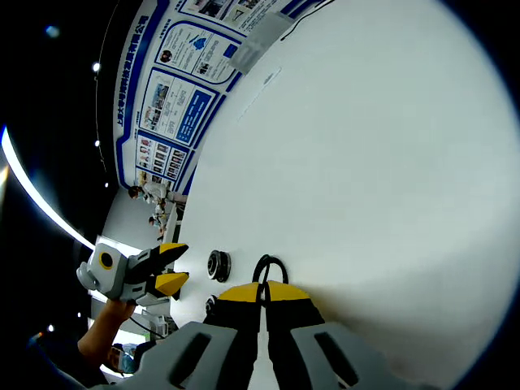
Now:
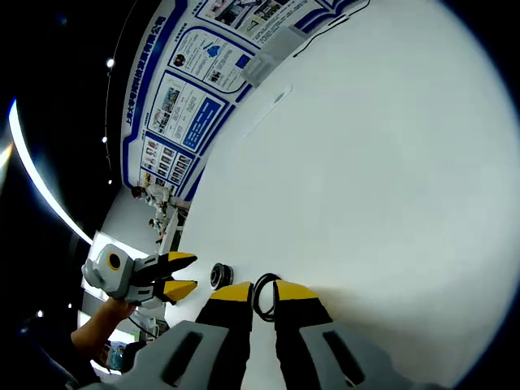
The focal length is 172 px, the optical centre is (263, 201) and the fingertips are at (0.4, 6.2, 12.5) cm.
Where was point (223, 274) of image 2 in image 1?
[220, 261]
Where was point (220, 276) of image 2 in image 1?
[217, 264]
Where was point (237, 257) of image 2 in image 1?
[234, 243]
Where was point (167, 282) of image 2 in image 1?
[159, 276]
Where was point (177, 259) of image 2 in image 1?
[168, 250]
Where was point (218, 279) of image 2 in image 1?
[215, 268]
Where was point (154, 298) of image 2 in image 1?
[147, 294]
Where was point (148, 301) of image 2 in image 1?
[141, 299]
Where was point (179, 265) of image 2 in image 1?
[170, 257]
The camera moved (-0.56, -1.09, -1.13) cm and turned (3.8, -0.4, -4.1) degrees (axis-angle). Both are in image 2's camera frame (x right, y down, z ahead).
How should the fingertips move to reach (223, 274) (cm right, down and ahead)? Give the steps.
Same point in image 1: (220, 261)
Lens distortion: small
With the camera's turn undone = (220, 261) rotated by (-3.8, 0.4, 4.1) degrees = (216, 271)
Disparity in x = 216 - 223 = -7 px, too small to triangulate
Estimated depth ≈ 21.0 cm
Right of the camera ≈ -5.3 cm
Down from the camera ≈ 9.7 cm
From the fingertips = (right, down, depth) - fingertips = (-5.3, 9.7, 21.0) - (0.4, 6.2, 12.5) = (-5.7, 3.5, 8.5) cm
Would closing now pinch that exact spot? no
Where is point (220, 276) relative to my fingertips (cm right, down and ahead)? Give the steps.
Same point in image 1: (217, 264)
Lens distortion: small
With the camera's turn undone = (217, 264) rotated by (-3.8, 0.4, 4.1) degrees = (212, 274)
Disparity in x = 212 - 220 = -8 px, too small to triangulate
Estimated depth ≈ 20.9 cm
Right of the camera ≈ -5.7 cm
Down from the camera ≈ 10.1 cm
From the fingertips = (right, down, depth) - fingertips = (-5.7, 10.1, 20.9) - (0.4, 6.2, 12.5) = (-6.1, 3.9, 8.4) cm
Would closing now pinch that exact spot? no
